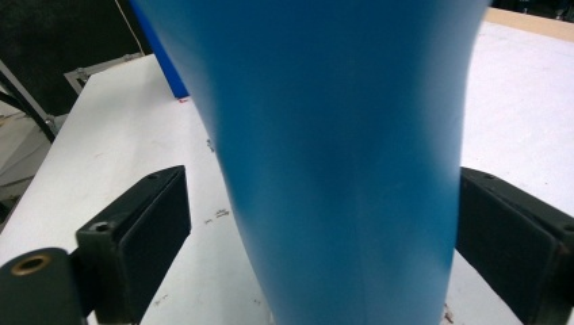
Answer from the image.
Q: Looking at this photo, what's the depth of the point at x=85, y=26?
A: About 1.475m
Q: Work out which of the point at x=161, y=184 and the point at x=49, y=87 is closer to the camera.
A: The point at x=161, y=184
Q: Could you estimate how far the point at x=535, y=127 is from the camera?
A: About 0.194m
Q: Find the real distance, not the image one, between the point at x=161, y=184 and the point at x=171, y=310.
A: About 0.099m
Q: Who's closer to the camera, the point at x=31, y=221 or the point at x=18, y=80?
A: The point at x=31, y=221
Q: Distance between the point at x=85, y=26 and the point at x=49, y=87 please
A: About 0.430m
